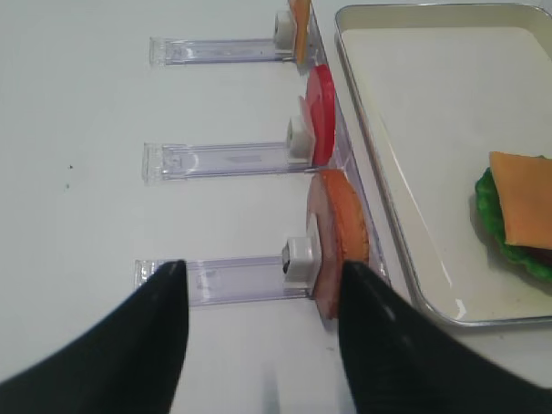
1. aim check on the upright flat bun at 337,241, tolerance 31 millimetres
No.
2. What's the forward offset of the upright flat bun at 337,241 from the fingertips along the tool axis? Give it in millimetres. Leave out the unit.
127
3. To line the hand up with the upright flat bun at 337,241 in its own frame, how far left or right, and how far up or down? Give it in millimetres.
45 right, then 62 down
